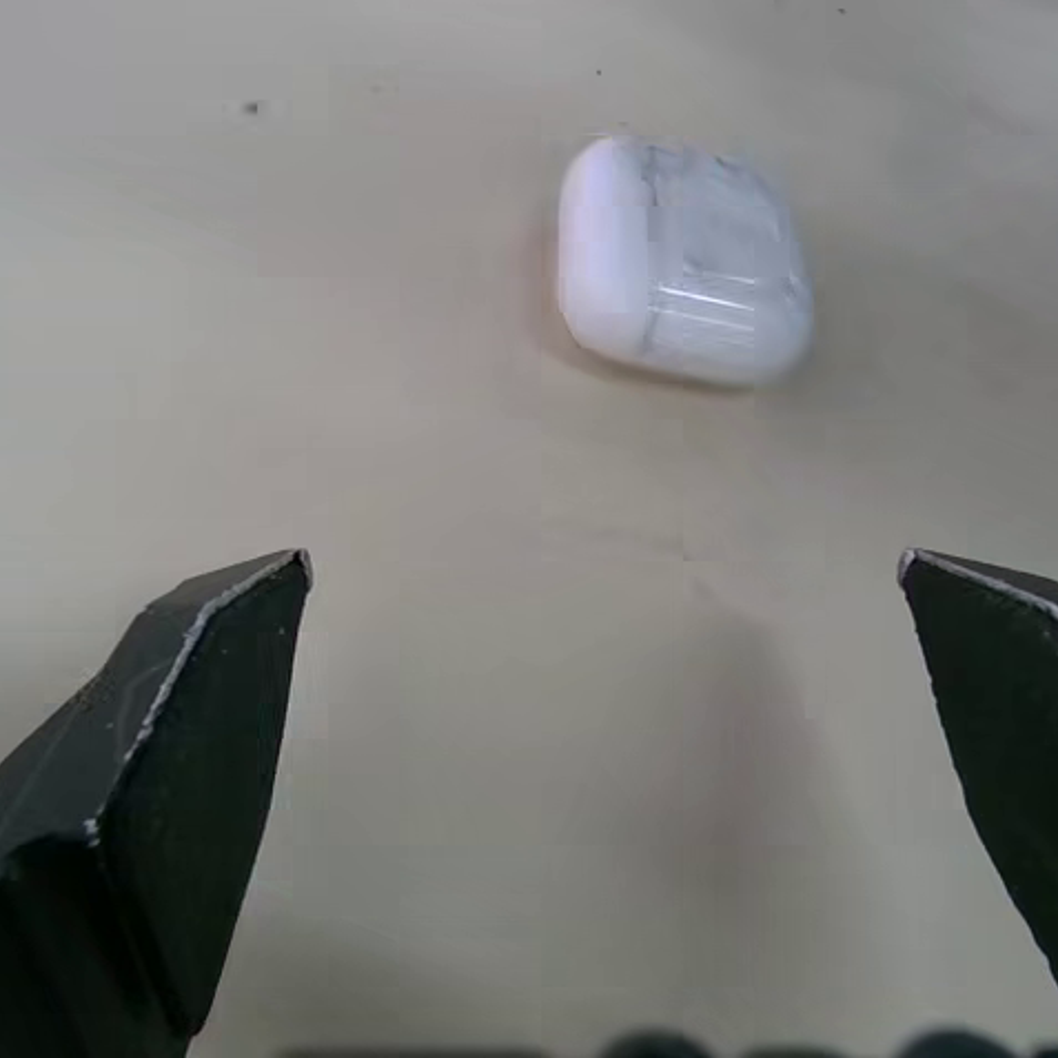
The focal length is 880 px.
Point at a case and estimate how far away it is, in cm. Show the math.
Location: (684, 265)
Opposite edges: (558, 241), (810, 283)
Span in the image = sqrt((810 - 558)^2 + (283 - 241)^2) = 255 px
Real span ≈ 4.4 cm
Depth = focal length * real span / span in the image = 880 * 4.4 / 255 = 15.2 cm
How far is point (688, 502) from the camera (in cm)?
13.4
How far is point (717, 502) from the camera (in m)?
0.135
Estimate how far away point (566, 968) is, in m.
0.089
